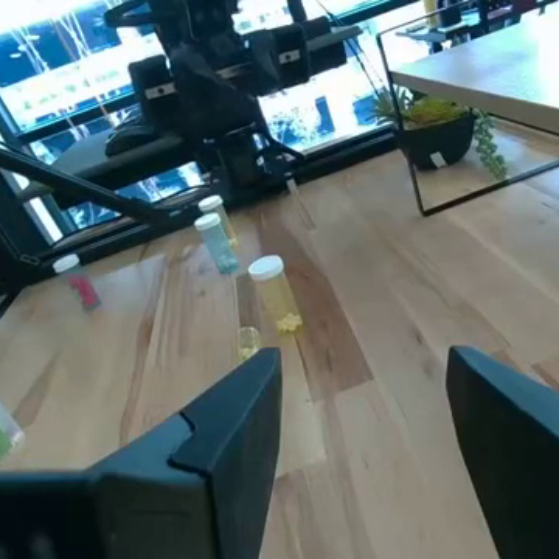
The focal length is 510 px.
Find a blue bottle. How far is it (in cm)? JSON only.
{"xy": [210, 222], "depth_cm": 53.1}
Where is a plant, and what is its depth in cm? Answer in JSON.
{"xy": [427, 111], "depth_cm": 61.0}
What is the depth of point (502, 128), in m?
0.68
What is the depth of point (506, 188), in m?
0.52
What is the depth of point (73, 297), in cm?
62.8
